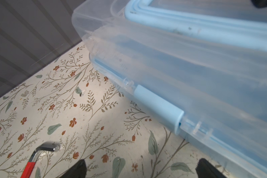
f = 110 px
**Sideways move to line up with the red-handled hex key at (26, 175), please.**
Roughly 19.3 cm left for the red-handled hex key at (26, 175).

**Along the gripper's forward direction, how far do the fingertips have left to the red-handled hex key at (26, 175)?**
Approx. 5.8 cm.

